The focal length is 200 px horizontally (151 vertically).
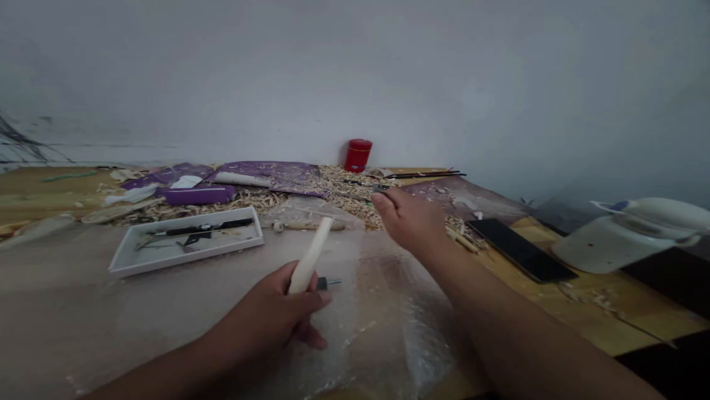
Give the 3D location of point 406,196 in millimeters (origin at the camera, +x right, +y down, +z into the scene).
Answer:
(61, -7, 244)

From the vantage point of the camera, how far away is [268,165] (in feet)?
1.785

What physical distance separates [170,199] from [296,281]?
33.4 cm

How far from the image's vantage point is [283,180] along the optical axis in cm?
47.1

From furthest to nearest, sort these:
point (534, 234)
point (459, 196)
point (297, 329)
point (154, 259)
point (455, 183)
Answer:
point (455, 183) → point (459, 196) → point (534, 234) → point (154, 259) → point (297, 329)

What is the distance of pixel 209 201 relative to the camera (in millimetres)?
350

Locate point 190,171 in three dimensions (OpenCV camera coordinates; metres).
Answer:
(-0.436, -0.101, 0.474)

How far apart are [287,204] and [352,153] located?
293 mm

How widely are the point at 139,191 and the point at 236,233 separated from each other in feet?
0.833

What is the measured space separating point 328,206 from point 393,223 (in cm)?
21.4

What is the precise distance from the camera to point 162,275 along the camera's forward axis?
0.803ft

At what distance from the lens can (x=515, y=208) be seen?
55.5 centimetres

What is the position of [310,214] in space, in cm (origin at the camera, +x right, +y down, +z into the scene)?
(-9.2, 3.8, 39.7)

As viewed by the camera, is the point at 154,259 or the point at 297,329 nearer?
the point at 297,329

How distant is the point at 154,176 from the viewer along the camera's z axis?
1.384 feet

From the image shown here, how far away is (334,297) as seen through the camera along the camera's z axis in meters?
0.262

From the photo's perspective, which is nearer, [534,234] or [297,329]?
[297,329]

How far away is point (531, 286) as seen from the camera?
13.48 inches

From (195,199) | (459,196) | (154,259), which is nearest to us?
(154,259)

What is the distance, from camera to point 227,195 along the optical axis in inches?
13.96

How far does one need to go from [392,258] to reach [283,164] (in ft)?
1.450

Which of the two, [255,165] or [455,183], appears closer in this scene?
[255,165]

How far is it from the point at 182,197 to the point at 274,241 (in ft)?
0.679
